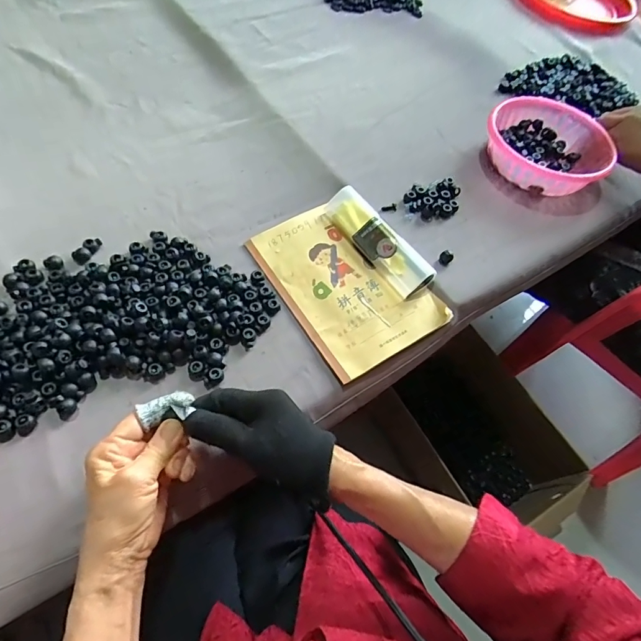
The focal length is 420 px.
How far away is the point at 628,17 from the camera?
910 mm

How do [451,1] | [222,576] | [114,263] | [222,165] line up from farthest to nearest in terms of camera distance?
[451,1] → [222,165] → [114,263] → [222,576]

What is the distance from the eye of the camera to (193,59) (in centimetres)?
66.2

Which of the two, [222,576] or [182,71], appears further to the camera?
[182,71]

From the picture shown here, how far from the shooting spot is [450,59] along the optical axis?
75.5 centimetres

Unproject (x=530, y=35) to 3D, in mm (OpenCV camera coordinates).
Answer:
(411, -558, 813)

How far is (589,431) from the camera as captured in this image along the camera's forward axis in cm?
98.5

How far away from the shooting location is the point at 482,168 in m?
0.60

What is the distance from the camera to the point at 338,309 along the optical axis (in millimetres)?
450

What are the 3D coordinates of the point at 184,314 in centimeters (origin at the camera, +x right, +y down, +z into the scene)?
(-13.3, -0.6, 40.6)

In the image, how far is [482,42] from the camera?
0.81 metres

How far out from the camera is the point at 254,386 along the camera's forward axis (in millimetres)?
402

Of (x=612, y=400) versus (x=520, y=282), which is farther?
(x=612, y=400)

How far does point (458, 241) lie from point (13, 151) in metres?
0.58

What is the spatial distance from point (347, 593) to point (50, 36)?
892mm

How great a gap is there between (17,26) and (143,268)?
574 mm

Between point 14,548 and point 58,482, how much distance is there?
0.162 feet

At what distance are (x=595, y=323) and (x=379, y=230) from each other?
0.46 m

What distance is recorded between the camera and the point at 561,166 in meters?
0.59

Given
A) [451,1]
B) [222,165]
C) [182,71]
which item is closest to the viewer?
[222,165]

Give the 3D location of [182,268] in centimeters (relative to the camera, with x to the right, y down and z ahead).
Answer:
(-15.1, -5.7, 45.5)

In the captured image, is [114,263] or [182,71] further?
[182,71]

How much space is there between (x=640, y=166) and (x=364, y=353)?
509 mm
